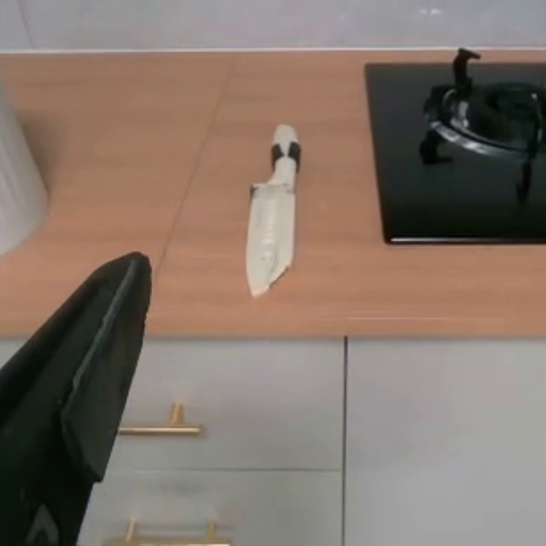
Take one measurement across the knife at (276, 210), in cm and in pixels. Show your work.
True size: about 3.6 cm
Opposite edges: (251, 209), (294, 212)
Size in the image = sqrt((294 - 251)^2 + (212 - 209)^2) = 43 px
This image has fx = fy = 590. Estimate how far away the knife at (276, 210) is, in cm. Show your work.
Depth = focal length * true size / size in the image = 590 * 3.6 / 43 = 49.4 cm
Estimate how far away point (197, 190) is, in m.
0.551
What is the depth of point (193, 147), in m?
0.619
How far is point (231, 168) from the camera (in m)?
0.579
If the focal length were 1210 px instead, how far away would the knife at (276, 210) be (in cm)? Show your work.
Depth = focal length * true size / size in the image = 1210 * 3.6 / 43 = 101.3 cm
